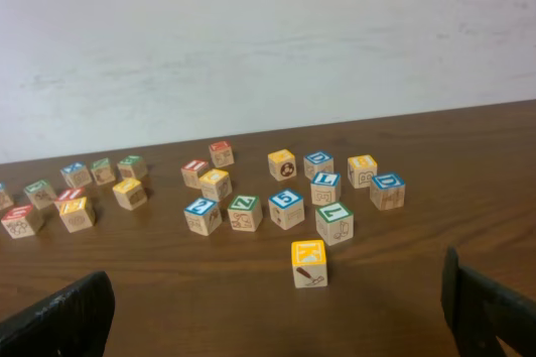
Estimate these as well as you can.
Prompt: How far is the yellow-topped cube near (307, 250) from where the picture was taken? Answer in centimeters.
Response: 29.8 cm.

